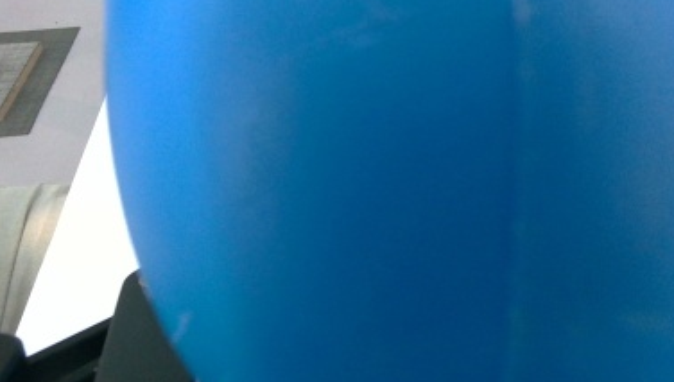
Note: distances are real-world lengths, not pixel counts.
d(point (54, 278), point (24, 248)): 0.168 metres
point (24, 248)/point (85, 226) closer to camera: point (85, 226)
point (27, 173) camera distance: 1.056 metres
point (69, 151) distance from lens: 1.105 metres
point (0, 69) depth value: 1.303 metres
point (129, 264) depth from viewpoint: 0.186 metres
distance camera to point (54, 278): 0.181 metres
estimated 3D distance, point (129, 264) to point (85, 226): 0.038 metres
